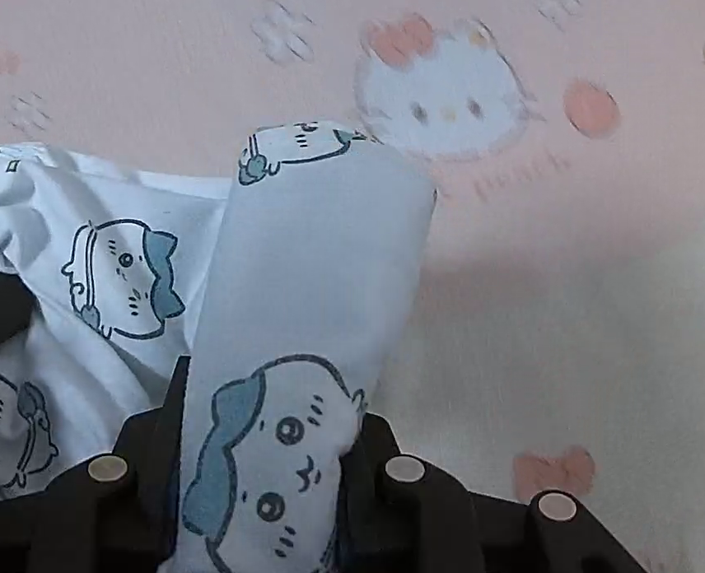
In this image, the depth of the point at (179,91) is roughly 44.5 cm.
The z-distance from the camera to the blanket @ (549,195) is 43.3 cm.
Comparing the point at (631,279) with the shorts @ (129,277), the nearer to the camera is the shorts @ (129,277).
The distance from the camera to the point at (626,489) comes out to 27.4 cm.
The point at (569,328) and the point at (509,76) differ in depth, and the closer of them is the point at (569,328).
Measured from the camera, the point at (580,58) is 45.7 cm away.
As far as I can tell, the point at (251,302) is 9.2 cm from the camera.
